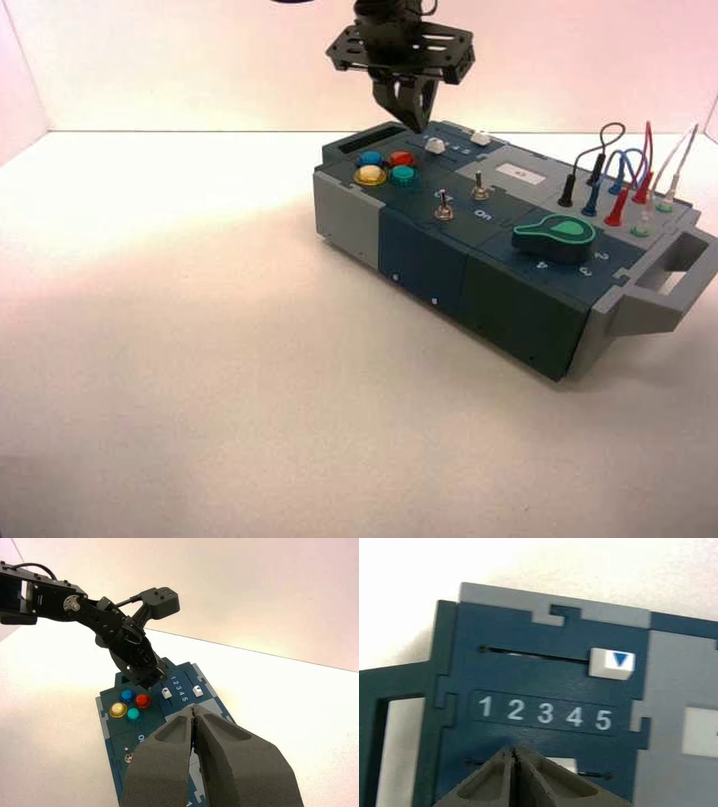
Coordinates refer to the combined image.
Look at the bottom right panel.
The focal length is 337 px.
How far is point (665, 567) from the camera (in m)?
0.264
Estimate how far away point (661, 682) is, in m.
0.172
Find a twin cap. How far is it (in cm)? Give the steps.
Location: (611, 662)
Edges: (589, 661), (634, 667)
Span in the image = sqrt((634 - 589)^2 + (667 - 661)^2) = 45 px
Actual span: about 2.0 cm
Depth = focal length * actual span / span in the image = 337 * 2.0 / 45 = 15.0 cm
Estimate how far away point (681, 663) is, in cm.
17.3
